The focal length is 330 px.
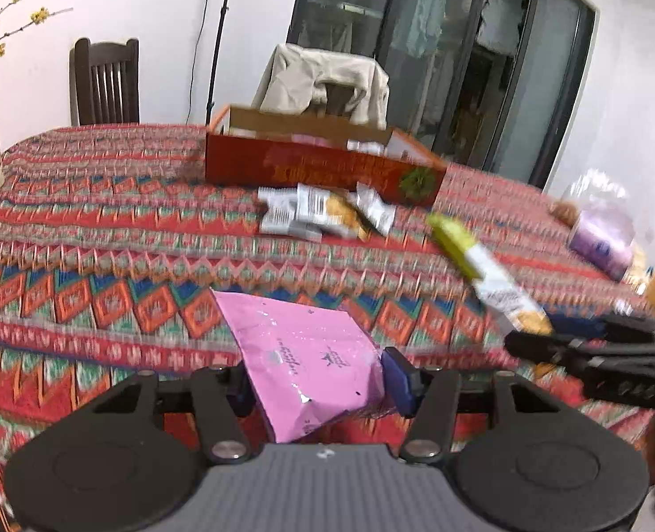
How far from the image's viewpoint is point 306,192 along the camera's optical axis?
34.9 centimetres

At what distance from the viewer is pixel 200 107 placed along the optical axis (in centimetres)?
159.1

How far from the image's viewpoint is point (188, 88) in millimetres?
1465

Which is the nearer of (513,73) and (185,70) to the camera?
(185,70)

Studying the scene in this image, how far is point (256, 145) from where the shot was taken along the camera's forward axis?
37.2 cm

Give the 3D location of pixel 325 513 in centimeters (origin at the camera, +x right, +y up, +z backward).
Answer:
(0.0, -3.9, -4.2)

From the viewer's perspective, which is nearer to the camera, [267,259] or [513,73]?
[267,259]

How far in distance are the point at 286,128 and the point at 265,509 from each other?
1.995 ft

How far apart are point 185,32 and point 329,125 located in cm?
127.1

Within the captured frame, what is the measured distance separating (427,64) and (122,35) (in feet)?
7.23

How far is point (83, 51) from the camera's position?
0.52 meters

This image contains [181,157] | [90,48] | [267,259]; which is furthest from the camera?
[90,48]

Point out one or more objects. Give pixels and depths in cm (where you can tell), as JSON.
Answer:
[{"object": "pink packet", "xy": [306, 353]}, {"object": "worktop", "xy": [108, 251], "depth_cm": 24.5}]

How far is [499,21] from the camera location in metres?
2.09

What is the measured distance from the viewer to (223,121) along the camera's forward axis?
47.1cm

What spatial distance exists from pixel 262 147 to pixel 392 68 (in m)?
2.28

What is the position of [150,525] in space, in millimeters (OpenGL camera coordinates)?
(-28, -40, -34)

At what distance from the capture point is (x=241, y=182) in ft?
1.31
